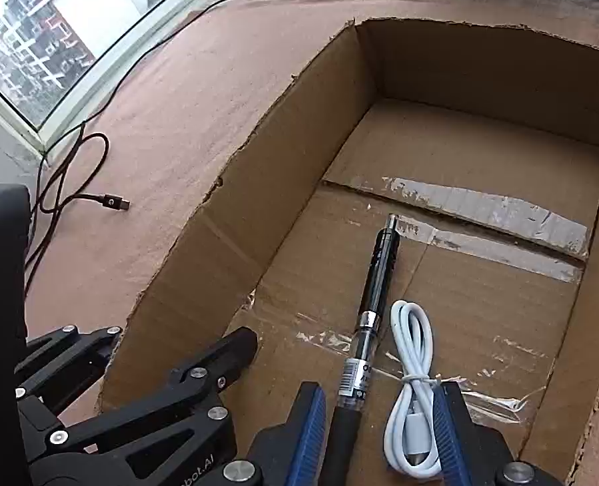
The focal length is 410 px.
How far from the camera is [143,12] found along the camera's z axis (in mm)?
525

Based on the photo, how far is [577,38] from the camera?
9.51 inches

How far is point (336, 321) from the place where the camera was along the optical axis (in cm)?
19.5

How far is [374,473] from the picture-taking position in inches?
5.93

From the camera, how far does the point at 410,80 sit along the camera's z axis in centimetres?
23.9

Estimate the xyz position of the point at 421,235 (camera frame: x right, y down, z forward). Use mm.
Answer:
(61, -4, 200)

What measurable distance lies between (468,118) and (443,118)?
0.015m

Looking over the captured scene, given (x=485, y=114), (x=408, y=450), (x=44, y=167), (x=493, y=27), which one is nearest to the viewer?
(x=408, y=450)

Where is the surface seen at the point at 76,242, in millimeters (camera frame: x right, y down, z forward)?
(-203, -6, 334)

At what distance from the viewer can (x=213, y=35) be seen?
439 millimetres

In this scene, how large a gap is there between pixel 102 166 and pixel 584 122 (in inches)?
15.89

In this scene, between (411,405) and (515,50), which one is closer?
(411,405)

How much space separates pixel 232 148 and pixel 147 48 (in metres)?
0.328

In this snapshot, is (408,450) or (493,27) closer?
(408,450)

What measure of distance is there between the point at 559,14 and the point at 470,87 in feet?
0.552

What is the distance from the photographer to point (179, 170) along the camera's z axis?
1.035 feet

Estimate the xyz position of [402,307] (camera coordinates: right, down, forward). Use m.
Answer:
(0.043, 0.027, 0.168)

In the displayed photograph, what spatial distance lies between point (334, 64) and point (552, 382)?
201mm

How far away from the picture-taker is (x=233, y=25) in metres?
0.433

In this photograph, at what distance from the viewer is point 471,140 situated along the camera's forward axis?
0.714 ft

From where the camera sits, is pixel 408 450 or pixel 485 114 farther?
pixel 485 114

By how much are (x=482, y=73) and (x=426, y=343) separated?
0.506 ft

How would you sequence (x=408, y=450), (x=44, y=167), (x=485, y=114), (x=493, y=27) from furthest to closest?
1. (x=44, y=167)
2. (x=485, y=114)
3. (x=493, y=27)
4. (x=408, y=450)
